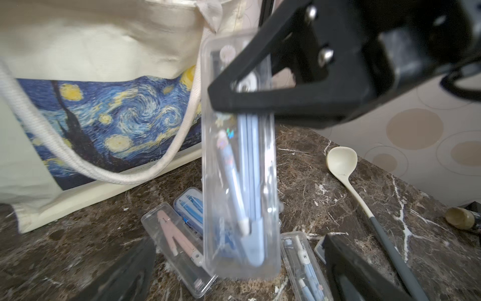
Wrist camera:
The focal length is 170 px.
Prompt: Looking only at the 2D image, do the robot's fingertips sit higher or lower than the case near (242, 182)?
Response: lower

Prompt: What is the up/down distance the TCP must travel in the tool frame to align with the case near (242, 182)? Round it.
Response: up by 3 centimeters

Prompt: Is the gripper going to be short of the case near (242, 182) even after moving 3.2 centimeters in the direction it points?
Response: no

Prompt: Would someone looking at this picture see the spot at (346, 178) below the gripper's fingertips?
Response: no

